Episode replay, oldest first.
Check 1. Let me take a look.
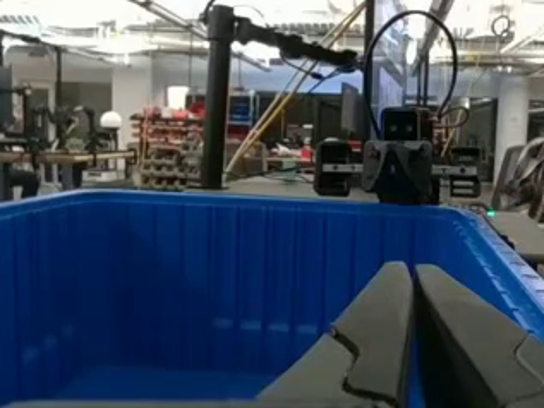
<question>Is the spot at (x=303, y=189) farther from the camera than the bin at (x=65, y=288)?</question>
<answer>Yes</answer>
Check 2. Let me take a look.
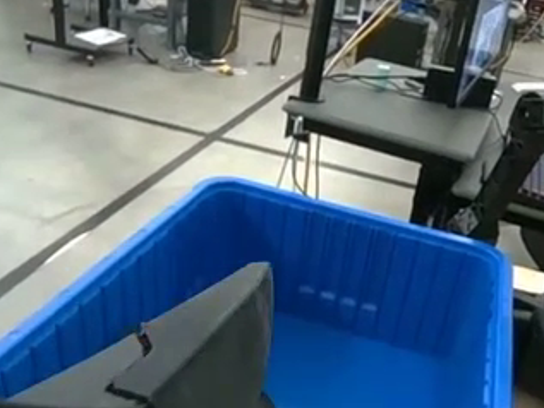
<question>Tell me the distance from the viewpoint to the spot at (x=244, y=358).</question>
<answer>Approximately 9.0cm</answer>
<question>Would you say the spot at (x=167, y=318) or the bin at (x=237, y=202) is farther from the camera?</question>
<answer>The bin at (x=237, y=202)</answer>
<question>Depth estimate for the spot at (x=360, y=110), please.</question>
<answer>Approximately 128.6cm</answer>
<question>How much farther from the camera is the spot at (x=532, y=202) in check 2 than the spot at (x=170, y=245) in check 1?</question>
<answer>48.7cm</answer>
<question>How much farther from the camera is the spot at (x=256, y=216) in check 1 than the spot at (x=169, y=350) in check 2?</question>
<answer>54.8cm</answer>
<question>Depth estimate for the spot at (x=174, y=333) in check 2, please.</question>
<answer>Approximately 7.7cm</answer>
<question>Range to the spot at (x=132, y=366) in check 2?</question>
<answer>Approximately 6.9cm</answer>
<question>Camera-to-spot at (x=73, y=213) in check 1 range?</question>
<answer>Approximately 62.2cm</answer>
